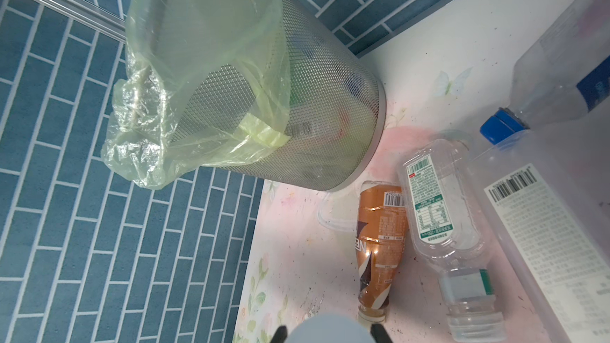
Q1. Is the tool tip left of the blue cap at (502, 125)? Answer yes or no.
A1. yes

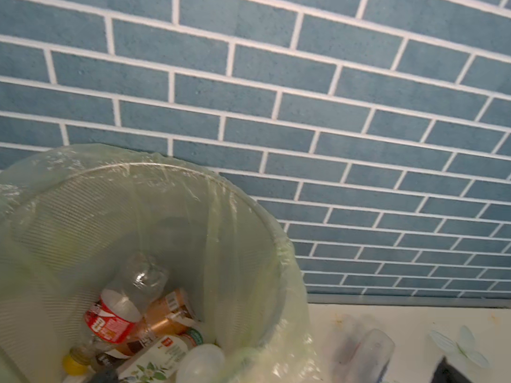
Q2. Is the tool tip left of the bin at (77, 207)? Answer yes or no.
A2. no

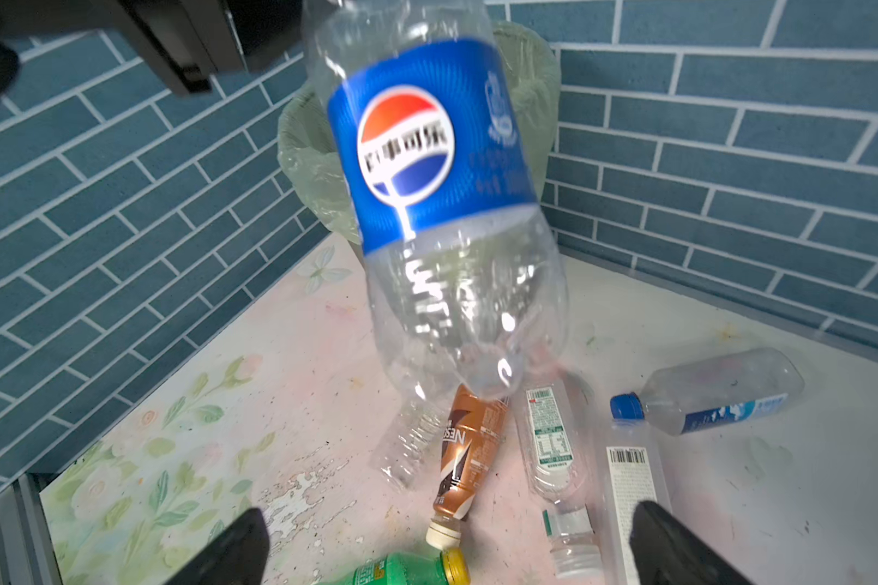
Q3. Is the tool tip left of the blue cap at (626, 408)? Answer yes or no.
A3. yes

